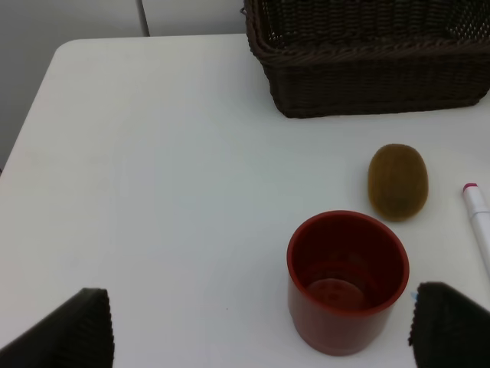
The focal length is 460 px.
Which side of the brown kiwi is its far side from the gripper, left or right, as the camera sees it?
right

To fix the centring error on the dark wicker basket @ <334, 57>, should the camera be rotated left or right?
right

